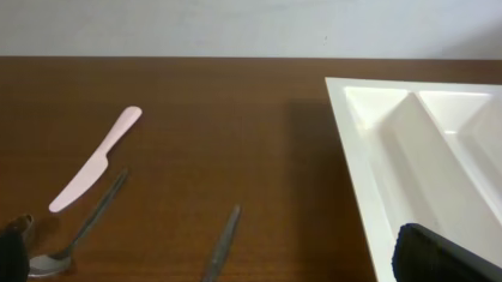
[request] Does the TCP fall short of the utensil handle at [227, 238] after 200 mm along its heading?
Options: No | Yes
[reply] No
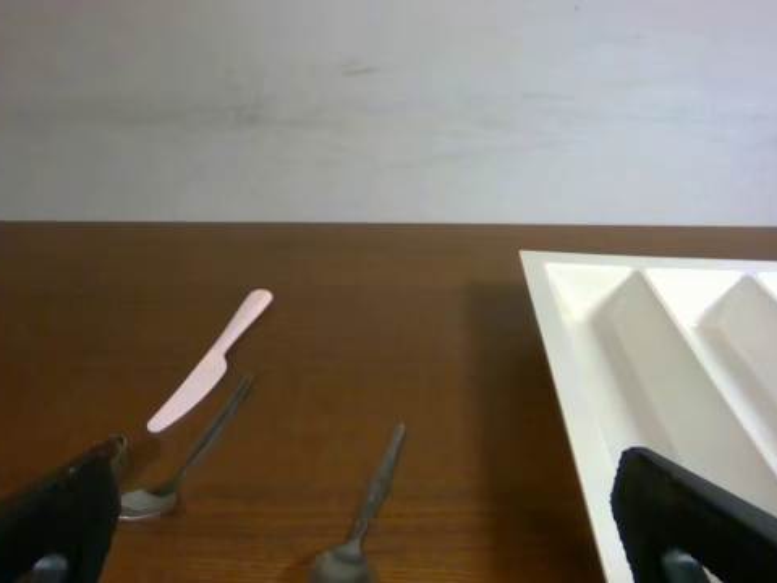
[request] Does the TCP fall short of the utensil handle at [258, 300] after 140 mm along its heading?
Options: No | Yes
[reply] Yes
